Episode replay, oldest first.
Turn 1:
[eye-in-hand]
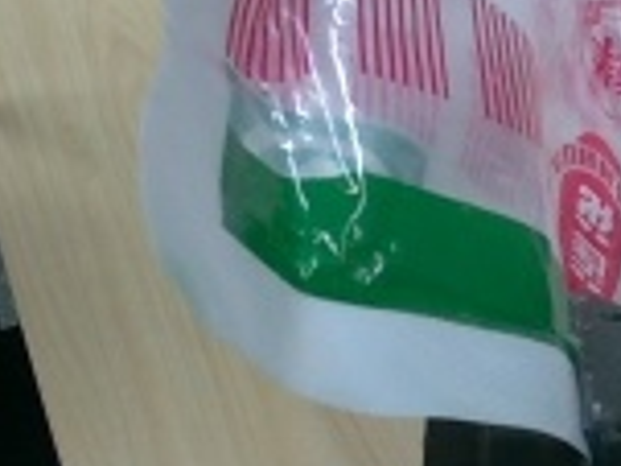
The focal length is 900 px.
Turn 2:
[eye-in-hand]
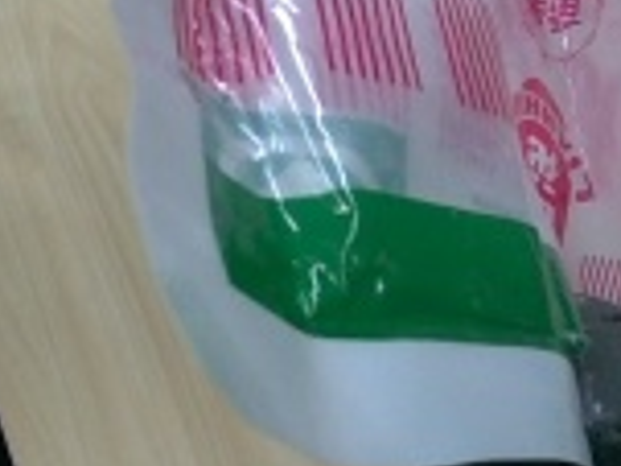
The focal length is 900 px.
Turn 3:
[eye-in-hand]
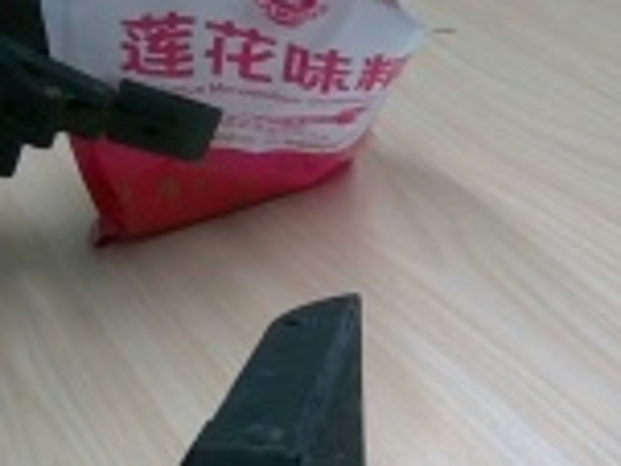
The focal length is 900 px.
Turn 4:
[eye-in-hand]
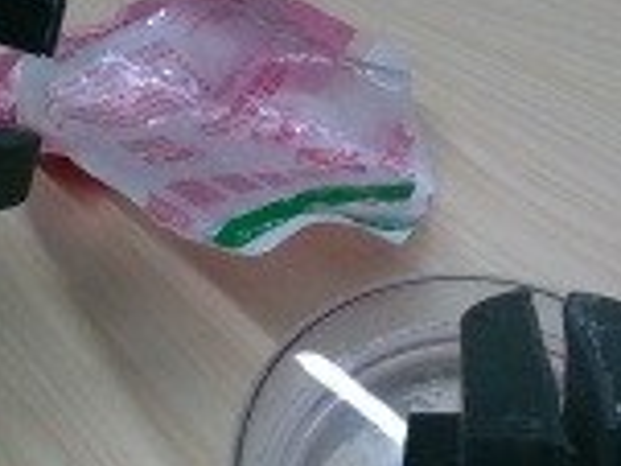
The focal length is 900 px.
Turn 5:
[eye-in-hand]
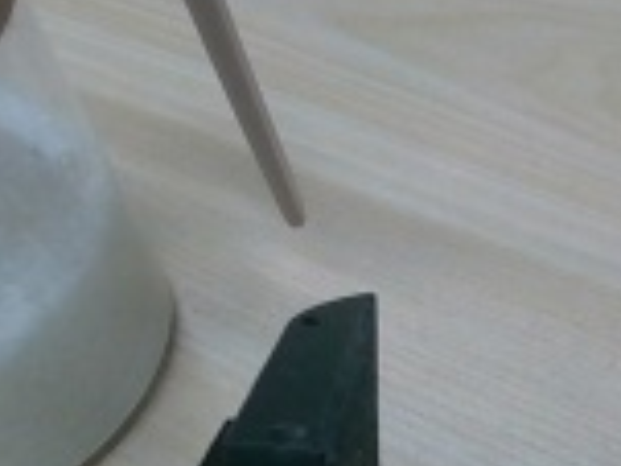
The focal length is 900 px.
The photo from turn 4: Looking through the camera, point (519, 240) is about 32.1 centimeters away.
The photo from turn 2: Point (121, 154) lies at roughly 36.3 centimeters from the camera.
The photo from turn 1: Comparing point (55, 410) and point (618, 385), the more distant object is point (55, 410).
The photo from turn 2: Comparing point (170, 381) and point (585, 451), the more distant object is point (170, 381).
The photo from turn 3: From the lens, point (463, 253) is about 39.1 centimeters away.
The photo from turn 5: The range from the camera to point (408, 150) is 21.6 centimeters.
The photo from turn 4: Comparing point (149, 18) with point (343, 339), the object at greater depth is point (149, 18).
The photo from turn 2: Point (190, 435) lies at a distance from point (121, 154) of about 13.7 centimeters.
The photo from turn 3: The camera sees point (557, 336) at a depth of 34.3 centimeters.
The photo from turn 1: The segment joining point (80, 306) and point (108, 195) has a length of 5.4 centimeters.
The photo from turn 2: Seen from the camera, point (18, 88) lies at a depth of 40.5 centimeters.
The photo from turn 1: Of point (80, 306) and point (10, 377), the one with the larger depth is point (10, 377).
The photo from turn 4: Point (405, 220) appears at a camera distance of 30.0 centimeters.
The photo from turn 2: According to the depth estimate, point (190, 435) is 26.3 centimeters from the camera.
